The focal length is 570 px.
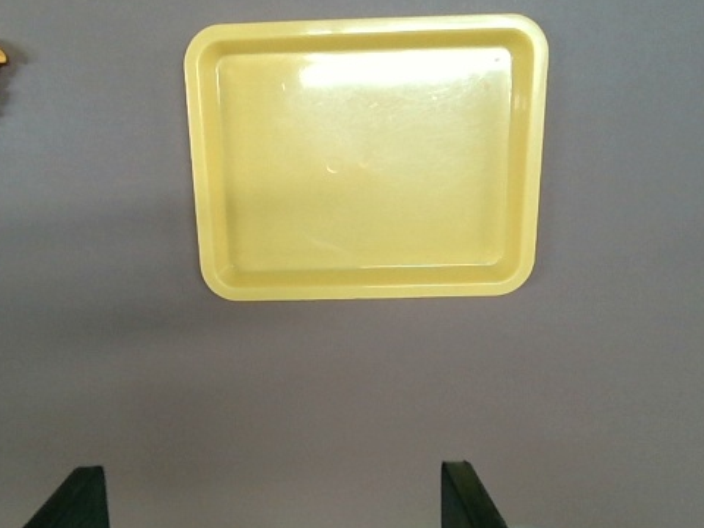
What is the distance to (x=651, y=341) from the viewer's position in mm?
624

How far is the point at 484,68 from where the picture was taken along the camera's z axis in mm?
550

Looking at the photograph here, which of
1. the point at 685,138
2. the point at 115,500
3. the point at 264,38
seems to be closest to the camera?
the point at 264,38

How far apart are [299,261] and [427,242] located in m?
0.133

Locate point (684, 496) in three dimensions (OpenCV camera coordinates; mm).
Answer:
(380, 267, 672)

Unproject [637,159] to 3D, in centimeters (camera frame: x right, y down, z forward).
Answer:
(28.0, -10.3, 57.6)

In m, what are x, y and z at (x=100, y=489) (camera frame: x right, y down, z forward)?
(-0.064, 0.058, 0.140)

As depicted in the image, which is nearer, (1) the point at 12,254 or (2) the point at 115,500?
(1) the point at 12,254

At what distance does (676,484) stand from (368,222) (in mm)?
468

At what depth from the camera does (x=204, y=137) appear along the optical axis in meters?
0.534

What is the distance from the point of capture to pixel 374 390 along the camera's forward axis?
2.062ft

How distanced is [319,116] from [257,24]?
0.334ft

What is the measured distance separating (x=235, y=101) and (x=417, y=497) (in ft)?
1.587

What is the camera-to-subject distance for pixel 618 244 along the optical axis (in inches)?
23.47

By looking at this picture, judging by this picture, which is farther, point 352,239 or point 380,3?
point 352,239

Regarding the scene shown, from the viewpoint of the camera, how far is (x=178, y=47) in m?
0.535

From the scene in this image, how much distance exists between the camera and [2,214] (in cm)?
56.8

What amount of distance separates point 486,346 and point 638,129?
0.263 metres

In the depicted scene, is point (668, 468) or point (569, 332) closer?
point (569, 332)

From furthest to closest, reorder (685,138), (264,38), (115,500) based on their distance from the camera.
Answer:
(115,500)
(685,138)
(264,38)

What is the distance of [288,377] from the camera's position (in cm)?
62.2

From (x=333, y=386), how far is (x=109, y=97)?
0.380 meters

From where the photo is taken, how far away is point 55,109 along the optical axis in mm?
545
